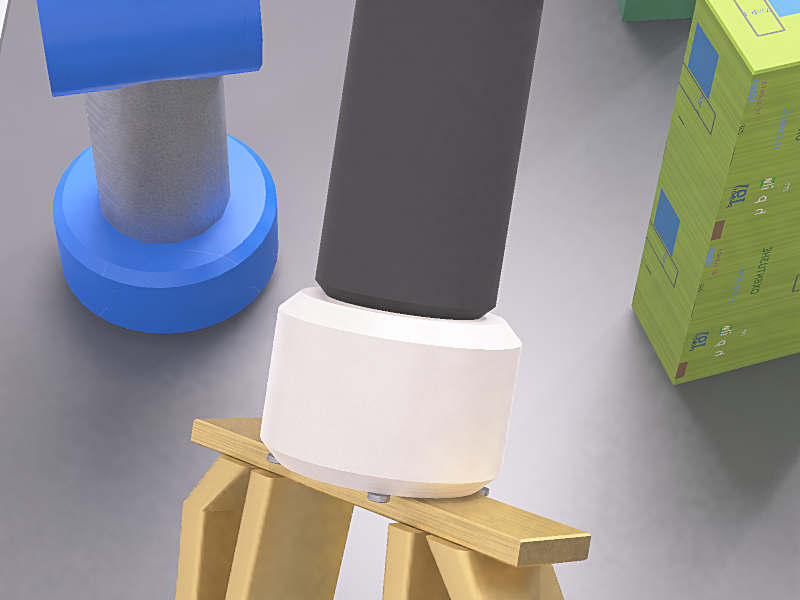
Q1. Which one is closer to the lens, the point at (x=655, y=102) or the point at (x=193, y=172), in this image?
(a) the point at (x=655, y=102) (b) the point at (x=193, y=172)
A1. b

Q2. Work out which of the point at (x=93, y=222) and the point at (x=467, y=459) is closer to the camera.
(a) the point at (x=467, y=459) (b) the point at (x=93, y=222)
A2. a

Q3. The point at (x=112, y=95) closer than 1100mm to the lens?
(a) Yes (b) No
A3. a

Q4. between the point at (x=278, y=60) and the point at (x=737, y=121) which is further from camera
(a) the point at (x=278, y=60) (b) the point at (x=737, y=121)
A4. a

